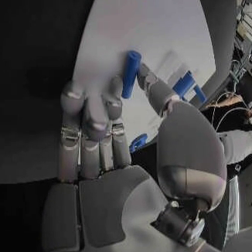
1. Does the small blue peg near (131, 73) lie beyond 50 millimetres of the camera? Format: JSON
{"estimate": true}
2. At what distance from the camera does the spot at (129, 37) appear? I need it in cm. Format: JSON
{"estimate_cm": 8.7}
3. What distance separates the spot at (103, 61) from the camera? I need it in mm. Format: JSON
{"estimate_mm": 97}
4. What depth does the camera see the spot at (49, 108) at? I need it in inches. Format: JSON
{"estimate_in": 4.5}
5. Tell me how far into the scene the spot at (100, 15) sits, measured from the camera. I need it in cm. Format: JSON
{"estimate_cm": 6.2}
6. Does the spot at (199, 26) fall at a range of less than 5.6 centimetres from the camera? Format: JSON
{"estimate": false}
